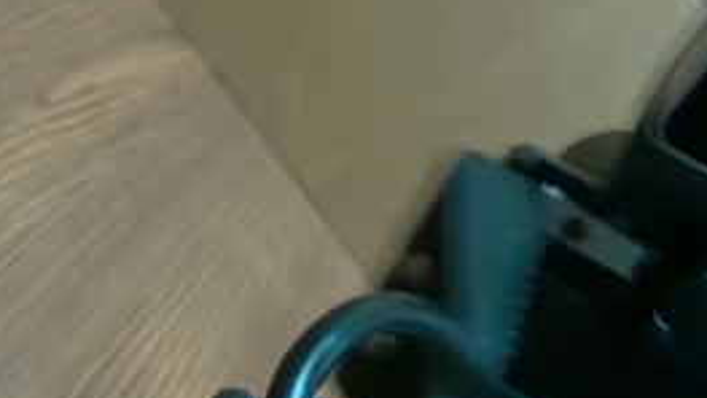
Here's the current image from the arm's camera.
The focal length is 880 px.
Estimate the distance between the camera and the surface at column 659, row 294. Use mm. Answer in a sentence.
The depth of the surface at column 659, row 294 is 204 mm.
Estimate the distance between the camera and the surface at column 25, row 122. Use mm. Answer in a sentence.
The depth of the surface at column 25, row 122 is 614 mm.
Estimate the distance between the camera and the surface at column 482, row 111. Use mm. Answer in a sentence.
The depth of the surface at column 482, row 111 is 853 mm.
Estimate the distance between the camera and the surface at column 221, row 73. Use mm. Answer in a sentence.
The depth of the surface at column 221, row 73 is 887 mm.
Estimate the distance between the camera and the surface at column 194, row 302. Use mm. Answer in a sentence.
The depth of the surface at column 194, row 302 is 678 mm.
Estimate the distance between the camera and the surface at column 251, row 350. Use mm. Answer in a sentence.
The depth of the surface at column 251, row 350 is 708 mm.
